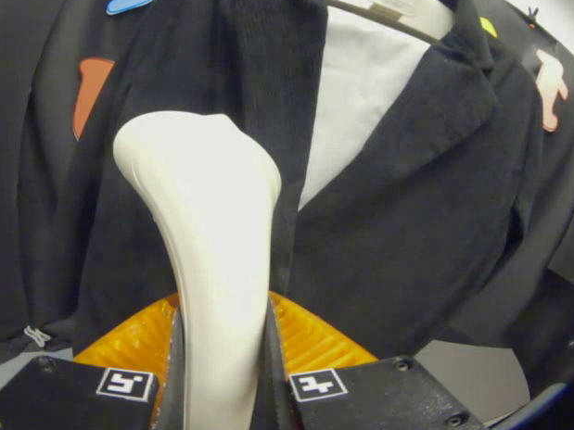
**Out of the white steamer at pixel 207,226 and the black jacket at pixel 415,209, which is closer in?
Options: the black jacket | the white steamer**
the white steamer

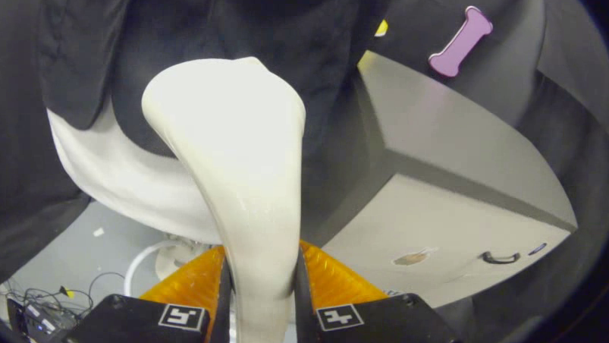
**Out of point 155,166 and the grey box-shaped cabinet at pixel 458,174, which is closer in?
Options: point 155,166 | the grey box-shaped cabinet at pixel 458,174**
the grey box-shaped cabinet at pixel 458,174

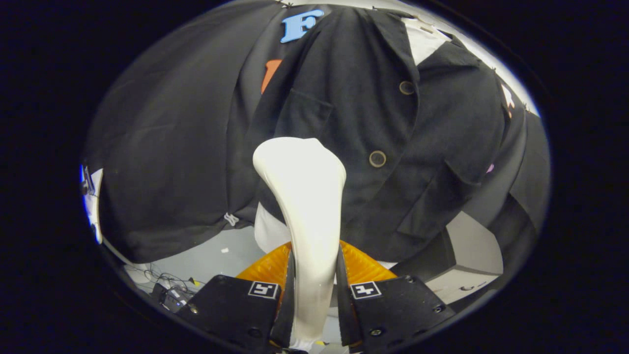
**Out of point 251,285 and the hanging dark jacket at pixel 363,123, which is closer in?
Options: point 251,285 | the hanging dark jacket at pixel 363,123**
point 251,285

